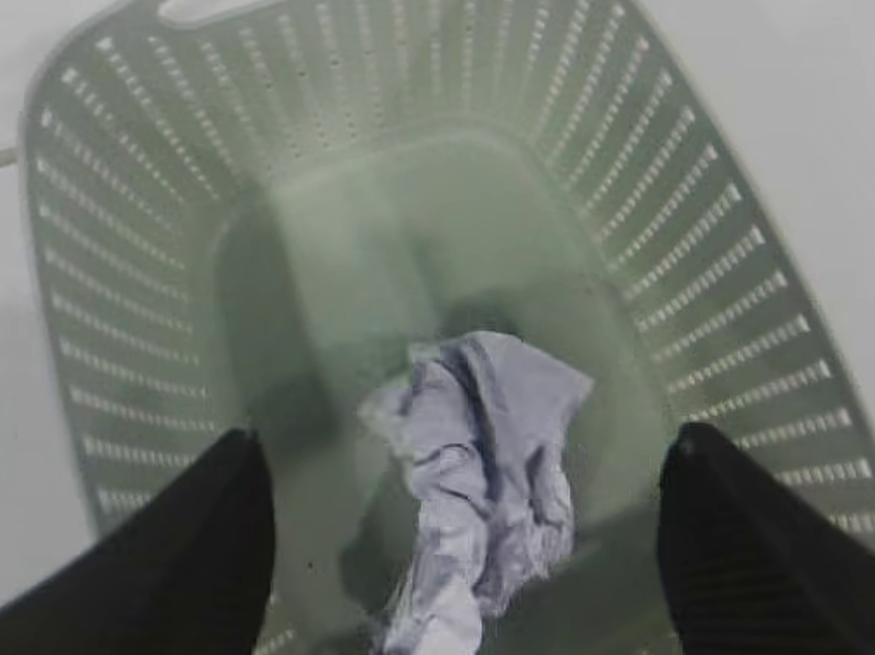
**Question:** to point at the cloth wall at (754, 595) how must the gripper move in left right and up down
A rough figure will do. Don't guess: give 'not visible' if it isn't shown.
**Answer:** not visible

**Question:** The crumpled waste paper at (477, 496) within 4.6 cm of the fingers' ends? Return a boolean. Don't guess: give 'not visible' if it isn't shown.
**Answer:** false

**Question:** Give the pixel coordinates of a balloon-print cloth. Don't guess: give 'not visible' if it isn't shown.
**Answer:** not visible

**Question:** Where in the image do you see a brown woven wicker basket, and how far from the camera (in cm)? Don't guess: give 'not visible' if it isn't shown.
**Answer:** not visible

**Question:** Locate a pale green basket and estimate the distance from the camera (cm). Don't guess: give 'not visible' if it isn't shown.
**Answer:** (89, 149), 22 cm

